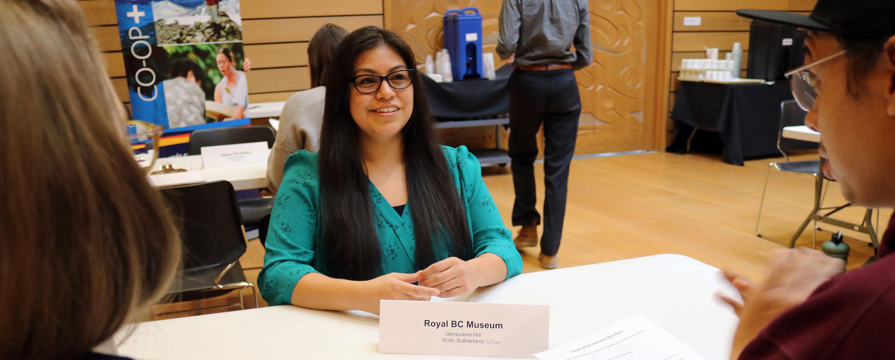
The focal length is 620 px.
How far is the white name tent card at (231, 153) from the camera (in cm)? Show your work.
Edges: (202, 158), (269, 152)
Real size ≈ 33.5 cm
Apparent size = sqrt((269 - 202)^2 + (158 - 152)^2) = 67 px
Distance from the camera = focal length * real size / apparent size = 620 * 33.5 / 67 = 310.0 cm
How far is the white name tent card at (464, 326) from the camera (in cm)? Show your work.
Edges: (379, 326), (549, 332)
Real size ≈ 29.4 cm
Apparent size = sqrt((549 - 379)^2 + (332 - 326)^2) = 170 px
Distance from the camera = focal length * real size / apparent size = 620 * 29.4 / 170 = 107.2 cm
